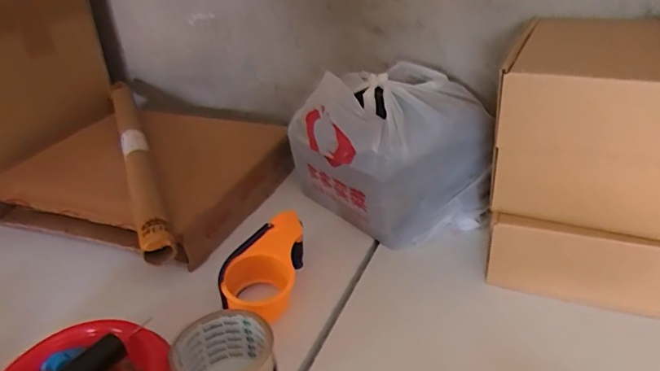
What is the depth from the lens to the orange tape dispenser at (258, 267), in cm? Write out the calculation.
Edge pixels: (292, 209), (253, 312)
True span parallel to the image plane ~ 12.5 cm
Apparent span = sqrt((292 - 253)**2 + (312 - 209)**2) = 110 px
Focal length ~ 500 px
Distance = focal length * true span / apparent span = 500 * 12.5 / 110 = 56.8 cm
